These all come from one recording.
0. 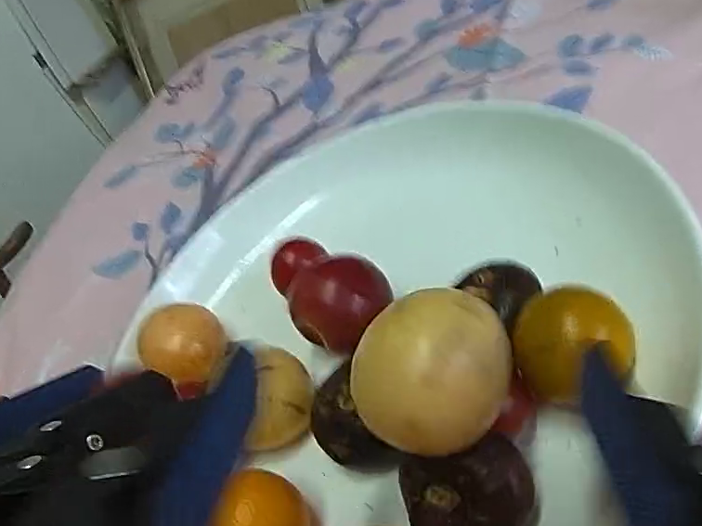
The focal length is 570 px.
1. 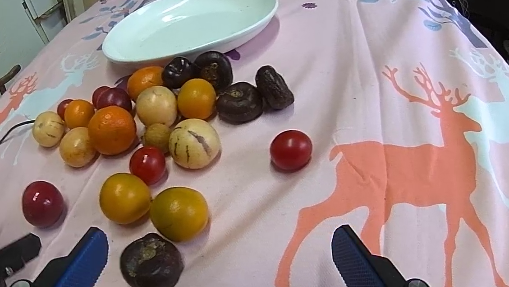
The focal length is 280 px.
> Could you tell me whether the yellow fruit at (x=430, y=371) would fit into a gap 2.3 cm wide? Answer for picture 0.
No.
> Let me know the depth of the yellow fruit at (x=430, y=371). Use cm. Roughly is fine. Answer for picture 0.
Its depth is about 13 cm.
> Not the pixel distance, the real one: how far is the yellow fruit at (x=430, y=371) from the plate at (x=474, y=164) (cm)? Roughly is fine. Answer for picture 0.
Just about 15 cm.
